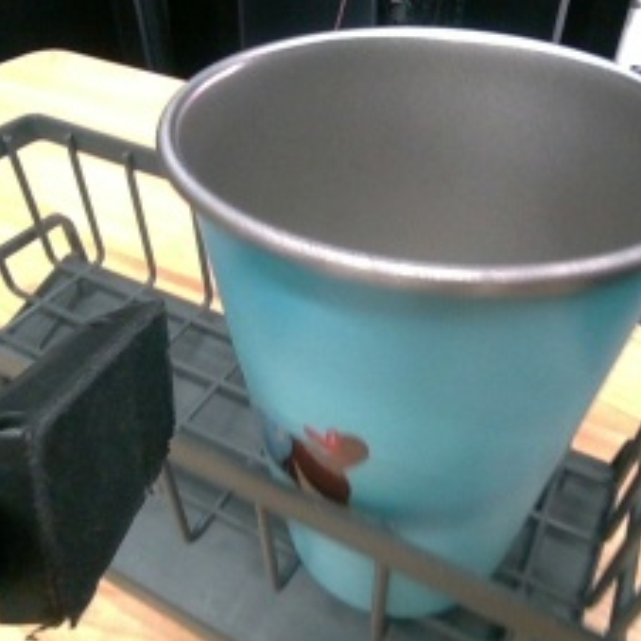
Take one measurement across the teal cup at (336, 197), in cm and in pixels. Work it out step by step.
Actual size ≈ 7.8 cm
Opposite edges: (177, 97), (609, 370)
Size in the image = √((609 − 177)² + (370 − 97)²) = 511 px
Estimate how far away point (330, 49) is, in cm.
12.1
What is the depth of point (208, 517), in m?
0.19
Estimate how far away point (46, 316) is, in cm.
22.8
